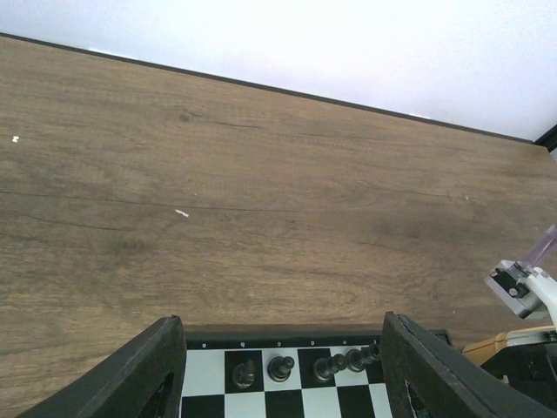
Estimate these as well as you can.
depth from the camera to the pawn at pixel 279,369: 27 centimetres
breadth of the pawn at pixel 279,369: 2 centimetres
